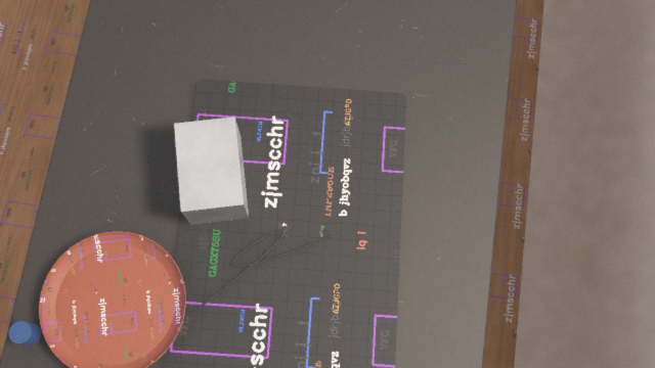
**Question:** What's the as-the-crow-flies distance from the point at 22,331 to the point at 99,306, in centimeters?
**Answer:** 9.7 cm.

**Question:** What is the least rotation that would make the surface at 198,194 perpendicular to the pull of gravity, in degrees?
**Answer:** 0°.

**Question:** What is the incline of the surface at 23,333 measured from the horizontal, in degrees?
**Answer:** 1°.

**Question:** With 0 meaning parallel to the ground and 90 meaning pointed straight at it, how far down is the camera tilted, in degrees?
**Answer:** 75°.

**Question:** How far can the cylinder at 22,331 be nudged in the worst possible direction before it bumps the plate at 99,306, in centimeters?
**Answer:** 0.8 cm.

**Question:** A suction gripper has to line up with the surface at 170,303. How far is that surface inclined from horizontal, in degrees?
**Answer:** 2°.

